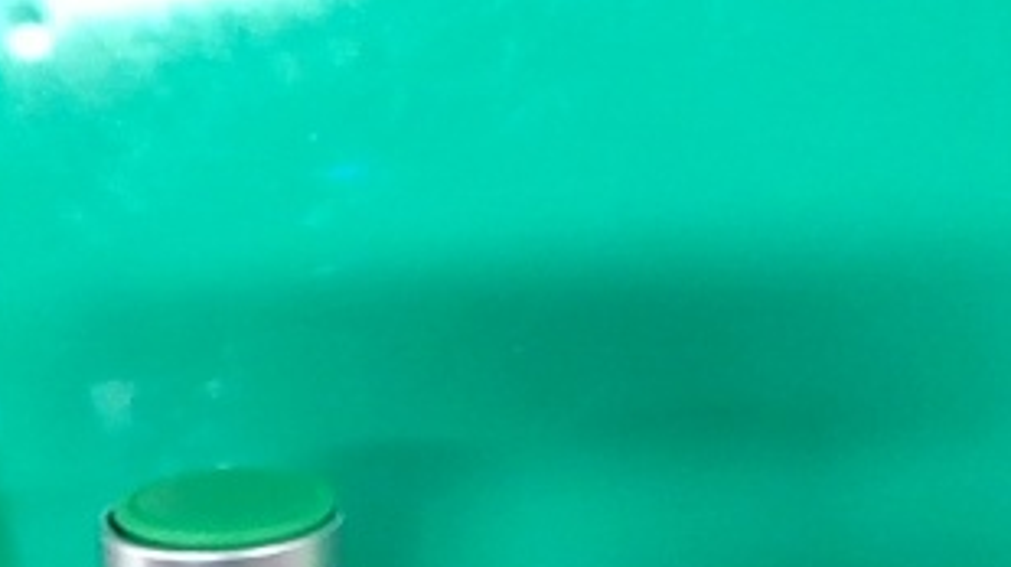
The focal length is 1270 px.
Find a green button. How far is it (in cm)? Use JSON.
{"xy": [220, 509], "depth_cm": 13.9}
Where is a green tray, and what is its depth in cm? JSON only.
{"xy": [683, 79], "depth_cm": 17.6}
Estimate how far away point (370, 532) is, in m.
0.191
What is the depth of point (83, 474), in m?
0.190
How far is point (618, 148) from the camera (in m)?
0.178
